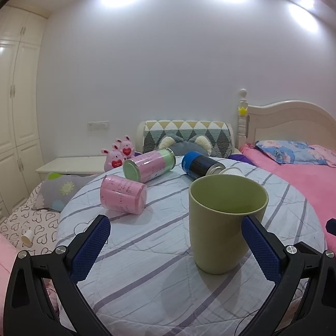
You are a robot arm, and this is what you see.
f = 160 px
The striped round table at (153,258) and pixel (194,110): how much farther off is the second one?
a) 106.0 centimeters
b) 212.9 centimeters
a)
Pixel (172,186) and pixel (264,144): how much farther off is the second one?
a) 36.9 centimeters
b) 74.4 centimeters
b)
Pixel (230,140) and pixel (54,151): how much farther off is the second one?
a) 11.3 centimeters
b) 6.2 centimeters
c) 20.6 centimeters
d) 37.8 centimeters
d)
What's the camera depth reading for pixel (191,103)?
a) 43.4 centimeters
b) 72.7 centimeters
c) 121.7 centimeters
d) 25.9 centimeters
c)
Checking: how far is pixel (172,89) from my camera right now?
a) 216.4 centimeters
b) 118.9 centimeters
b)
